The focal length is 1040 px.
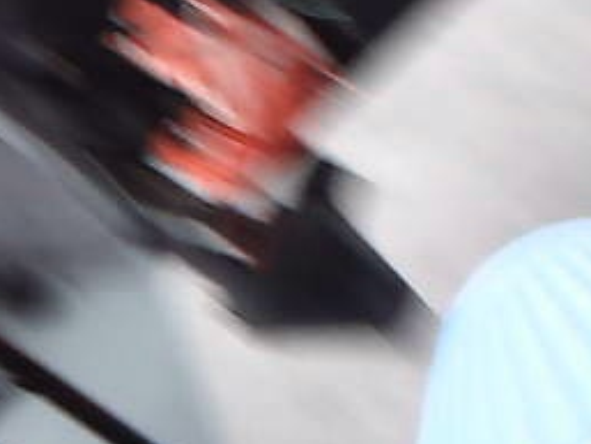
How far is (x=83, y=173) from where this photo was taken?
0.26 meters

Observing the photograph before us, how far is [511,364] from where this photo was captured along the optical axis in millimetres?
116

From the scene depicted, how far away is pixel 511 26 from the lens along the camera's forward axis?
0.78 metres

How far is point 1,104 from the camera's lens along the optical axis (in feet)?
0.83

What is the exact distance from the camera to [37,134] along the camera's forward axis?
0.25 metres

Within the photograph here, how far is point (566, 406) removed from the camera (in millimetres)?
86

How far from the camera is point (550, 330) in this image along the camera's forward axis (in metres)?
0.12

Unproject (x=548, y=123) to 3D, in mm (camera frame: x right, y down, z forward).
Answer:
(165, -65, 668)

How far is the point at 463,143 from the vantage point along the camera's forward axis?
71.7 cm

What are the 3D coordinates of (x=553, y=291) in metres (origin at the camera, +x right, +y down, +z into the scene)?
(0.035, 0.009, 0.138)

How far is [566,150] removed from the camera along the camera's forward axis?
0.64 m
